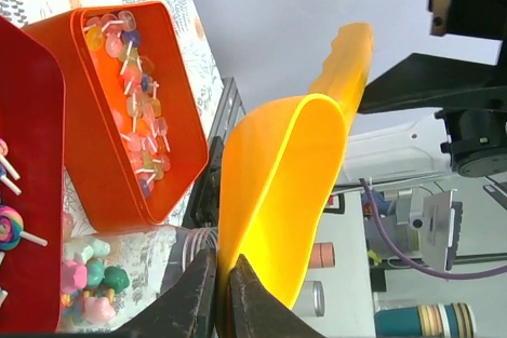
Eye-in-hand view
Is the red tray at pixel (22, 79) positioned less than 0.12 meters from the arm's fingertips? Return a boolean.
False
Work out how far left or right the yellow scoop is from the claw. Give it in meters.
0.022 meters right
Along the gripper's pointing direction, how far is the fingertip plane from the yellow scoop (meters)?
Approx. 0.035 meters
